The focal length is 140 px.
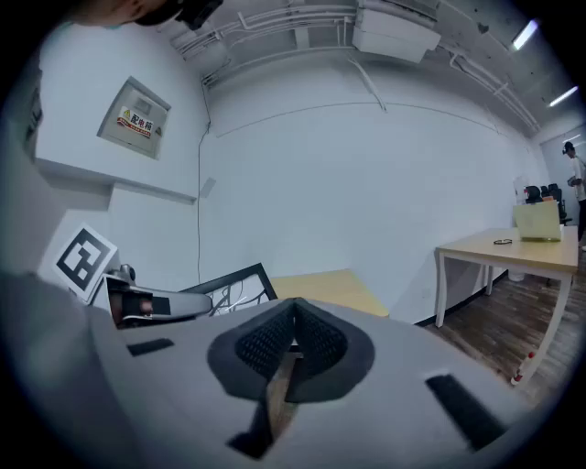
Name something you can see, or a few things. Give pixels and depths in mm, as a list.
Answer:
- table (330,288): 676 mm

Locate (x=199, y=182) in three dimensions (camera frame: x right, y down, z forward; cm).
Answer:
(-82.8, -42.6, 102.6)

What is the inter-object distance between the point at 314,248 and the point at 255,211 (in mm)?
534

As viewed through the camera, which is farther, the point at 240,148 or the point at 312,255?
the point at 240,148

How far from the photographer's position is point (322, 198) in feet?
3.215

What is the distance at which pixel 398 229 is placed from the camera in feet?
2.924

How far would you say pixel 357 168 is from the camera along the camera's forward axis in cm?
94.3

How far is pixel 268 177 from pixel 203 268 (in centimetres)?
99.3

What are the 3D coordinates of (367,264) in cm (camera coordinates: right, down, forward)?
(53.2, 23.7, 92.5)

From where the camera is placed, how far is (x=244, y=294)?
0.197 metres

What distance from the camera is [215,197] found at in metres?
1.114

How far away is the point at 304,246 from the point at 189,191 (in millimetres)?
1028

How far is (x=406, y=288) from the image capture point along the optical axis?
0.871m

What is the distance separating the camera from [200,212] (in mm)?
1118

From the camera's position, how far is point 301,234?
3.278 ft

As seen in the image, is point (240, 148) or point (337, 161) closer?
point (337, 161)

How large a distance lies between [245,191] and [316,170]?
58.4 centimetres
